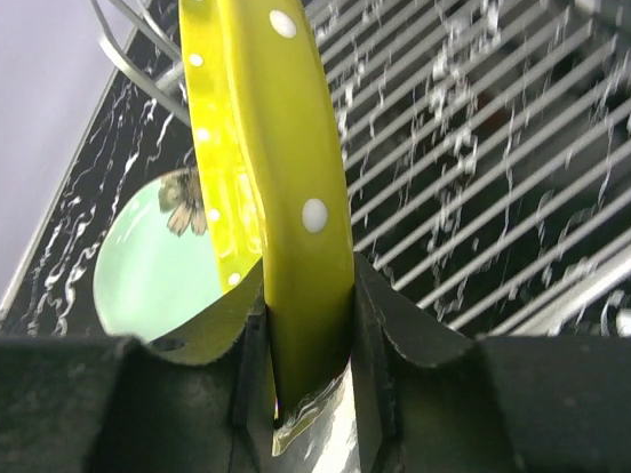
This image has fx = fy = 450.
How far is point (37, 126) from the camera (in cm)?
67.4
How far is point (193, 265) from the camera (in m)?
0.456
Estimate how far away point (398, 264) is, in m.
0.405
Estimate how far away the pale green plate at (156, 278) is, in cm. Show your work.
Physical span ≈ 13.0 cm
Edges: (99, 317), (192, 232)
Span in pixels = sqrt((192 - 99)^2 + (317 - 232)^2) = 126 px
Distance = focal length * physical span / span in pixels = 450 * 13.0 / 126 = 46.4 cm
